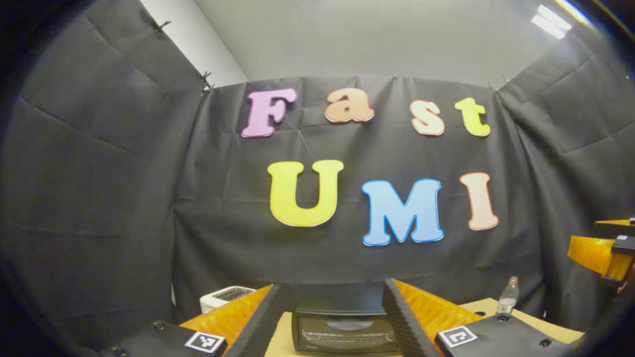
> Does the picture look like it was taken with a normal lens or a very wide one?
It looks like a very wide fisheye lens, with curved edges and dark corners.
> Depth of the spot seen at 343,331 from the viewer?
Estimated at 17.0 in.
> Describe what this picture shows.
A wide-angle view from a gripper with orange fingers shows a table with a few items on it, in front of a black cloth backdrop with colourful letters spelling "Fast UMI".
> Estimate the camera's range to the surface at 406,25.
Depth: 61.0 in.
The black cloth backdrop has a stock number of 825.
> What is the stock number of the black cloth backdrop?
The stock number of the black cloth backdrop is 825.
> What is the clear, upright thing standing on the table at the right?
It is a clear plastic bottle.
